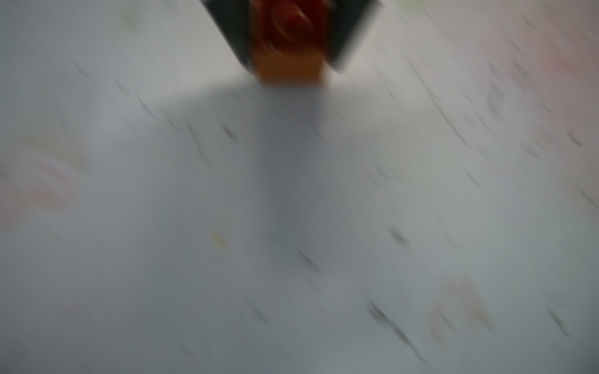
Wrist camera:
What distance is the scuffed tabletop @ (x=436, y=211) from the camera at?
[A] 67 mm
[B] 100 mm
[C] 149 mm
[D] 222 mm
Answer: B
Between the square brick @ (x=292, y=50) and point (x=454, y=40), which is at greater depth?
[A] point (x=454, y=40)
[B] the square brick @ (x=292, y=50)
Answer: A
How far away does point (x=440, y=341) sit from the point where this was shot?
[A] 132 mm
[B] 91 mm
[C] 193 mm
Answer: B
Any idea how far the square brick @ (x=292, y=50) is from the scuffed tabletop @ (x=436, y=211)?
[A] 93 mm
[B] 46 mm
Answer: A
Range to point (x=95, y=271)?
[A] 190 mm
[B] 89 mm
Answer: B
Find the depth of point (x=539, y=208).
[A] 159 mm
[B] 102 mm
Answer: B
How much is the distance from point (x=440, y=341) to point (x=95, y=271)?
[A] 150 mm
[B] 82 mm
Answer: A
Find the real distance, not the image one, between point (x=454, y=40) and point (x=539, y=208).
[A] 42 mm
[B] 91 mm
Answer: B
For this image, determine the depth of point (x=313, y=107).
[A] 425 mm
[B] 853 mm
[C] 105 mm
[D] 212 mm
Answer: C
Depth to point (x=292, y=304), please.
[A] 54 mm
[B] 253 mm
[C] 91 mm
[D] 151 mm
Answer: C
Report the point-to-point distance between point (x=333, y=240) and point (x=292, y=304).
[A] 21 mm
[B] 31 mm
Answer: B
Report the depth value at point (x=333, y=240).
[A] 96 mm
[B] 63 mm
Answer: A
